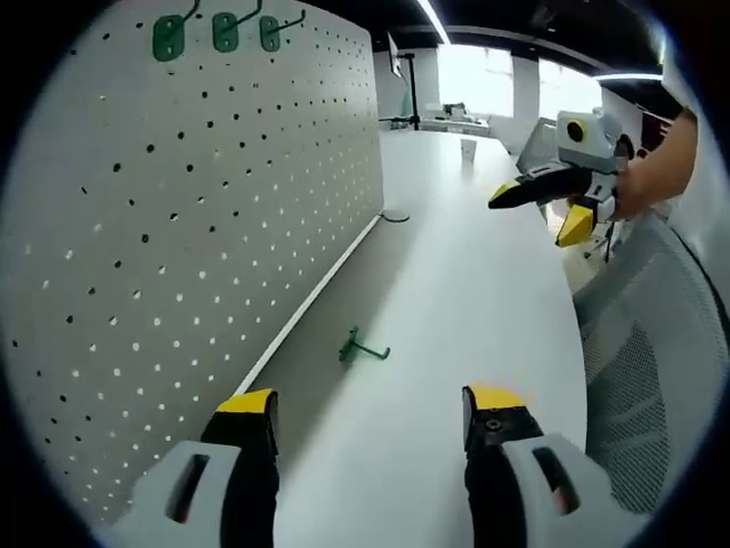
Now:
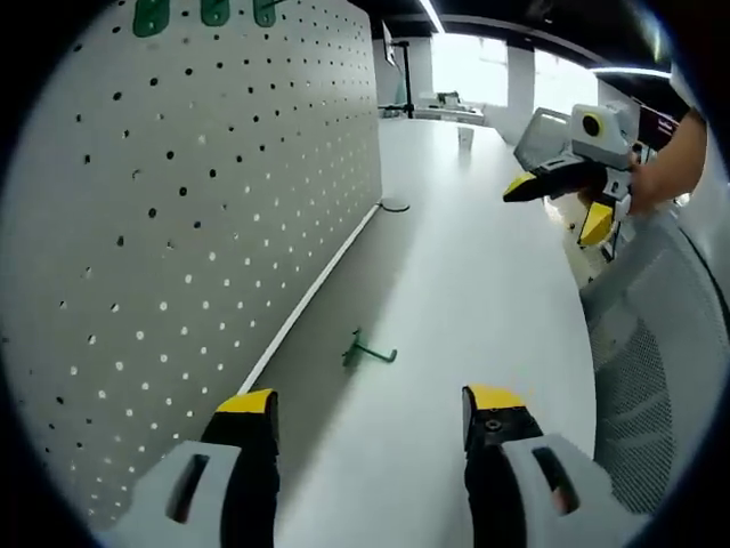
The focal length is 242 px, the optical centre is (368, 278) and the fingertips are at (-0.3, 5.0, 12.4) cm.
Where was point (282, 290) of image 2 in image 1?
[286, 291]
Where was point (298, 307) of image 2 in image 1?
[298, 310]
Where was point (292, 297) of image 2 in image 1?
[295, 299]
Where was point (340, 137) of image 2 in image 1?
[342, 152]
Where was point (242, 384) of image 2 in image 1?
[239, 384]
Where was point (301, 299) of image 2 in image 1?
[302, 303]
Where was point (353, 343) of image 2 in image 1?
[350, 340]
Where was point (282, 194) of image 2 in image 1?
[287, 204]
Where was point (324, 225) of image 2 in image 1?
[326, 233]
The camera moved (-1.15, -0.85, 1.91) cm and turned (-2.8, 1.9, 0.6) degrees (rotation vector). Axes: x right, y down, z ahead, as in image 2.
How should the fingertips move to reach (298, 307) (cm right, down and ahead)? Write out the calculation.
In image 1: (298, 310)
Lens distortion: small
With the camera's turn undone = (298, 310) rotated by (2.8, -1.9, -0.6) degrees = (290, 299)
Disparity in x = 290 - 298 = -8 px, too small to triangulate
Depth by eye ≈ 26.7 cm
Right of the camera ≈ -8.0 cm
Down from the camera ≈ 3.3 cm
Offset = (right, down, depth) - fingertips = (-8.0, 3.3, 26.7) - (-0.3, 5.0, 12.4) = (-7.7, -1.7, 14.3) cm
Is that point where the fingertips would close? no
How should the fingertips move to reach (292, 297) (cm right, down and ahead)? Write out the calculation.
In image 1: (295, 299)
Lens distortion: small
With the camera's turn undone = (295, 299) rotated by (2.8, -1.9, -0.6) degrees = (287, 288)
Disparity in y = 288 - 297 = -9 px, too small to triangulate
Depth by eye ≈ 25.0 cm
Right of the camera ≈ -8.1 cm
Down from the camera ≈ 2.0 cm
Offset = (right, down, depth) - fingertips = (-8.1, 2.0, 25.0) - (-0.3, 5.0, 12.4) = (-7.8, -3.0, 12.6) cm
Is that point where the fingertips would close? no
